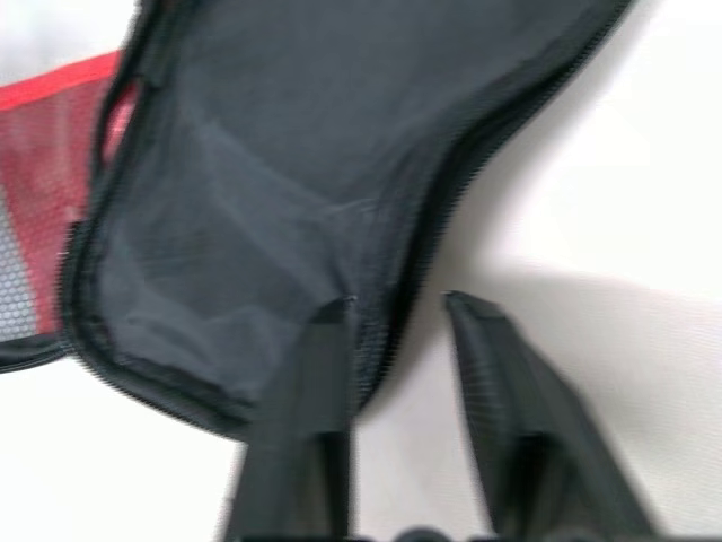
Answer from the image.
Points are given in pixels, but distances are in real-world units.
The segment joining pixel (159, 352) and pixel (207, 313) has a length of 2.2 cm.
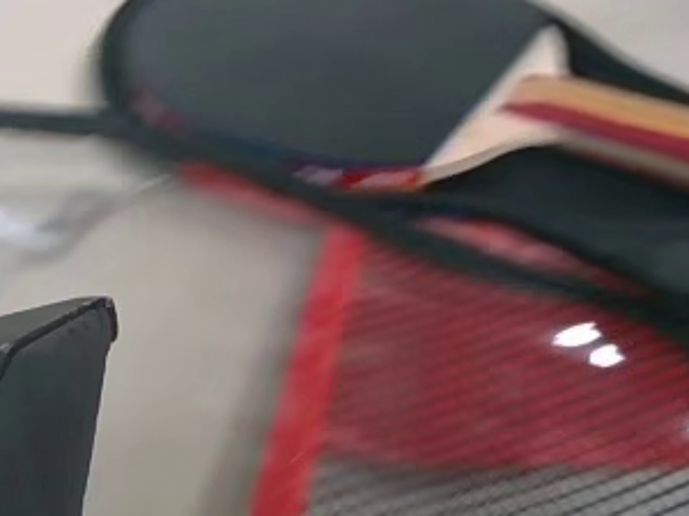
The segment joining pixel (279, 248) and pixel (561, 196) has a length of 9.3 cm.
